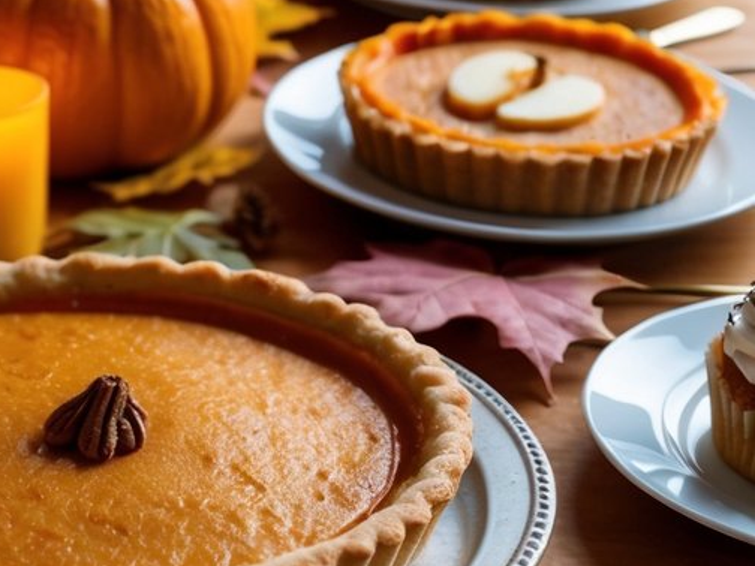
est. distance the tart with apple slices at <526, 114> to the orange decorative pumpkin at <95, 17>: 19.3 centimeters.
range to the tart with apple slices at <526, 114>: 132.4 centimeters.
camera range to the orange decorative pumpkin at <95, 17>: 135.0 centimeters.
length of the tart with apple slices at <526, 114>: 16.0 centimeters.
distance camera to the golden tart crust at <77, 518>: 103.8 centimeters.
